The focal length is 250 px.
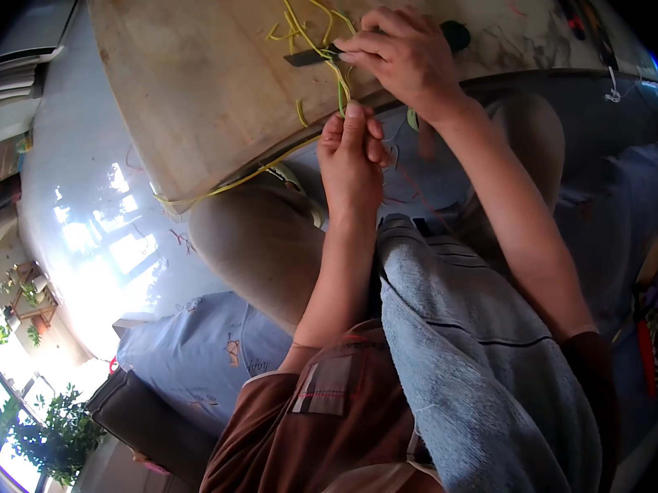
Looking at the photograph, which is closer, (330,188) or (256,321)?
(330,188)

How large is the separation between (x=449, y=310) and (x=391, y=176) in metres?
0.604

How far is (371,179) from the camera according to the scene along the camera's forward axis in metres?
0.240

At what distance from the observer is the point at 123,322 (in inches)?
43.05

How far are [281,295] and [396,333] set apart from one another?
0.166 metres

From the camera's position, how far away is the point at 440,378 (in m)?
0.138

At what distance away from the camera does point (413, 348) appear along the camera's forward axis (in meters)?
0.167

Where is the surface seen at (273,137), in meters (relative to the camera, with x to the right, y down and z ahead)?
(-0.059, -0.118, 0.250)

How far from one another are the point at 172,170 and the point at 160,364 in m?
0.626

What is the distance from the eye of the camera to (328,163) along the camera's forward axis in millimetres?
236

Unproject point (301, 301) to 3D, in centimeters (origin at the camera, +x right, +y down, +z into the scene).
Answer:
(-3.5, 7.1, 32.2)

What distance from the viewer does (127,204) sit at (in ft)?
7.086

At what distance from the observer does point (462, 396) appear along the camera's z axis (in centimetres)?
11.8

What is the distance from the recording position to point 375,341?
214 mm

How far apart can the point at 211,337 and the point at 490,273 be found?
0.607 meters

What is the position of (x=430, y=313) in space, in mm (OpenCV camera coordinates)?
(83, 54, 190)

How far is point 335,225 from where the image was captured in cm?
25.2

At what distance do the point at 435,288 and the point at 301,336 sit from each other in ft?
0.627

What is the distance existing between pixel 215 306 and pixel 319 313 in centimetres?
50.2

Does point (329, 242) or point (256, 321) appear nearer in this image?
point (329, 242)
